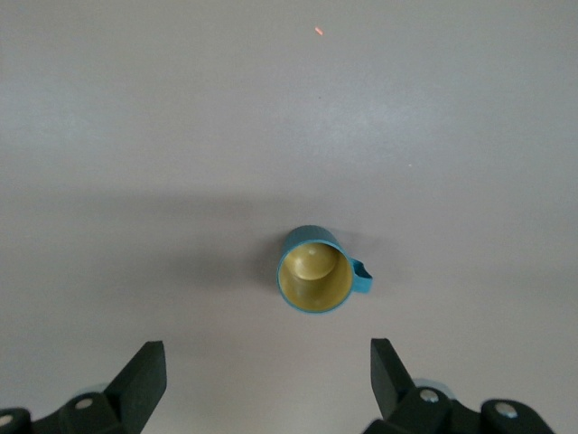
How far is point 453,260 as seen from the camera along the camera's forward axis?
0.451 meters

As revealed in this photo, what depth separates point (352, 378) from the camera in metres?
0.486

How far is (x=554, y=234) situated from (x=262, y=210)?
374mm

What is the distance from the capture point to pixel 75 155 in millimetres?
436

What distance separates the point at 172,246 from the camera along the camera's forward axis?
0.456m

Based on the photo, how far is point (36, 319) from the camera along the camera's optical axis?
480mm

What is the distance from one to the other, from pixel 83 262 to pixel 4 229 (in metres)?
0.111

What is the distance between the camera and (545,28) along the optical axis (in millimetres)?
396

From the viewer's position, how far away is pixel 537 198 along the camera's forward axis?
17.06 inches

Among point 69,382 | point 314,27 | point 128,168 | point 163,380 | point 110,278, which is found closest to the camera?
point 163,380

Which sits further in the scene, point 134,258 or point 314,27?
point 134,258

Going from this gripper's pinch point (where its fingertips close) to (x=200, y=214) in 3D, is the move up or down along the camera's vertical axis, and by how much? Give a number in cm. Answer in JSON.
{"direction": "up", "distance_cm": 6.4}

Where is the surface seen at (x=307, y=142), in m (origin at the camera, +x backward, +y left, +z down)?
(-0.427, -0.020, -0.093)

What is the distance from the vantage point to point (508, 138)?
1.379 ft

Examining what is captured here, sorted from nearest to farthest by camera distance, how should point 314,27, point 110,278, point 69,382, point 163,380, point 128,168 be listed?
1. point 163,380
2. point 314,27
3. point 128,168
4. point 110,278
5. point 69,382

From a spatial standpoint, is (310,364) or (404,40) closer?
(404,40)

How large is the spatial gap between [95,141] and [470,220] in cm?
48.2

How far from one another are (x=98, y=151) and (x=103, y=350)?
0.275 meters

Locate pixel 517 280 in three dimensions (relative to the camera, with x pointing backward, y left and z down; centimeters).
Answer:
(-45.4, -29.7, 8.2)

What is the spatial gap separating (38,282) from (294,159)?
38.4cm

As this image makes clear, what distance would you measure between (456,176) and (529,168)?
0.295 ft

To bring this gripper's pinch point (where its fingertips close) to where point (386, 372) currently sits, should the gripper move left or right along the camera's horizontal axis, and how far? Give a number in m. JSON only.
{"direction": "right", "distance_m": 0.044}

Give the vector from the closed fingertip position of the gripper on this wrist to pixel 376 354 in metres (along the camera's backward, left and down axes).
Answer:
(0.026, -0.044, -0.006)

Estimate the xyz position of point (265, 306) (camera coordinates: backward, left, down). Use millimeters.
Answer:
(-469, 35, 117)

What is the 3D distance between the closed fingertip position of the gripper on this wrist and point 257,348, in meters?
0.341

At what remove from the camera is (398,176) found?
0.432 meters

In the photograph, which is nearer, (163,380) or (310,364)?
(163,380)
